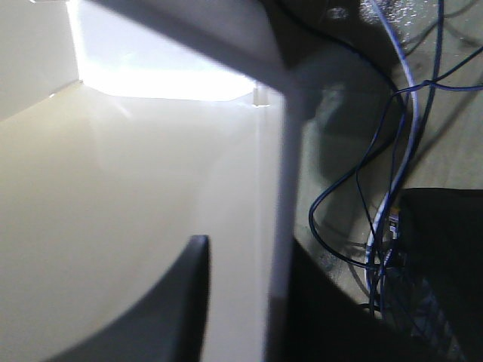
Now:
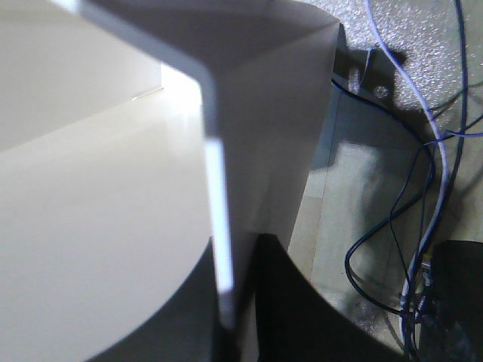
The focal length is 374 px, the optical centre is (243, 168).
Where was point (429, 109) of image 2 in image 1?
[400, 45]
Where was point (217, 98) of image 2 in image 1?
moved
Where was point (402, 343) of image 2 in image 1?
[368, 291]
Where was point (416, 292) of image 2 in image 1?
[383, 240]
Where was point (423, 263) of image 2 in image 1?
[390, 216]
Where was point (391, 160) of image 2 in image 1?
[357, 106]
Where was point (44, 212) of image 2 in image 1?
out of view
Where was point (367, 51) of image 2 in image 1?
out of view
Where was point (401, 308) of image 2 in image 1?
[366, 260]
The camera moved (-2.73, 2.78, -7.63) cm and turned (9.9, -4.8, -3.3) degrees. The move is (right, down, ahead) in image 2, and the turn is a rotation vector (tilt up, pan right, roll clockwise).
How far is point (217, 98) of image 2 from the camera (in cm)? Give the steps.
Match in image 1: it moved, so can't triangulate
Depth ≈ 7.9 cm
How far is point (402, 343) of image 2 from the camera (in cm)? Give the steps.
Match in image 1: (368, 291)
Lens distortion: small
Corrected for the turn = (368, 291) rotated by (-9.9, 4.8, 3.3) degrees = (406, 383)
Shift in y = 383 - 343 = 40 px
Pixels from centre = 383 - 168 = 215 px
Depth = (focal length · move down - pixels from centre · move ahead) / shift = (374 · 2.78 - 215 · (-7.63)) / 40 = (1039.72 - (-1640.45)) / 40 = 2680.17 / 40 = 67.0 cm
